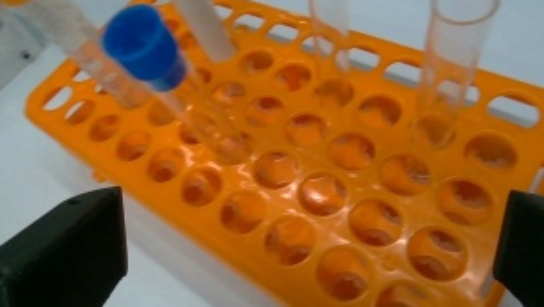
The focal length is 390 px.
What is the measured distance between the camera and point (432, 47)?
105 millimetres

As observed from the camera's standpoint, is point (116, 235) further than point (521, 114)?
No

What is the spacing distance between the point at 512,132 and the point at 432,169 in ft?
0.112

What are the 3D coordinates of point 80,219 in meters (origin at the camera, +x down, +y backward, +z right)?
(0.013, -0.076, -0.038)

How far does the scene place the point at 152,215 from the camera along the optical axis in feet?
0.701

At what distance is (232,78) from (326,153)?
0.064m

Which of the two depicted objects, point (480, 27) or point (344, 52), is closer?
point (480, 27)

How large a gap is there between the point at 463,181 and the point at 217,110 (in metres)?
0.091

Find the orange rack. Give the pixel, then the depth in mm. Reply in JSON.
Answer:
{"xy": [356, 224], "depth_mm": 138}

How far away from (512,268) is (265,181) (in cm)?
9.1

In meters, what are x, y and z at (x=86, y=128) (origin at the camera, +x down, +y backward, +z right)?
(-0.012, -0.191, -0.092)

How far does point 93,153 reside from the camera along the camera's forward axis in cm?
18.2

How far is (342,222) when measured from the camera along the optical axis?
0.138 m

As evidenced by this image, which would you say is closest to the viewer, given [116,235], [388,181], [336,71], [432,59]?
[116,235]

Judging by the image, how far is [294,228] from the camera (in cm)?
14.2

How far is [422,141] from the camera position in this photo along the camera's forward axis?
14.6 cm

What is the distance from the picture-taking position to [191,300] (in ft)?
0.599

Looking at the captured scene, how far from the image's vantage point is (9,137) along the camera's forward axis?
0.274 metres
